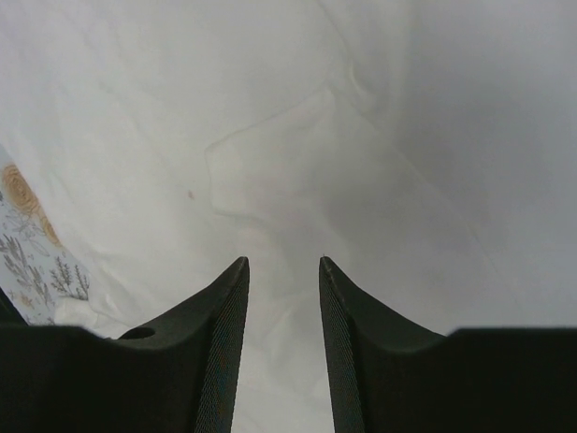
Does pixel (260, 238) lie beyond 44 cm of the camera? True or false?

False

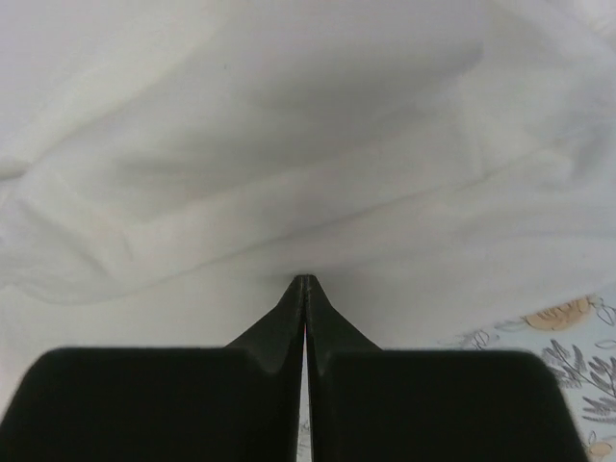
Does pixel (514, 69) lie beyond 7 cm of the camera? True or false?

True

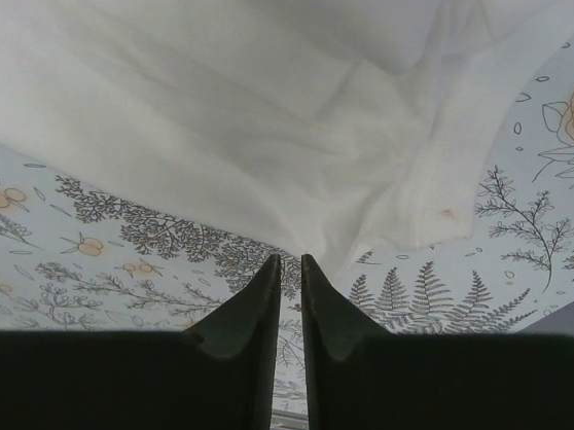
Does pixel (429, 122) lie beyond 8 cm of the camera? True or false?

True

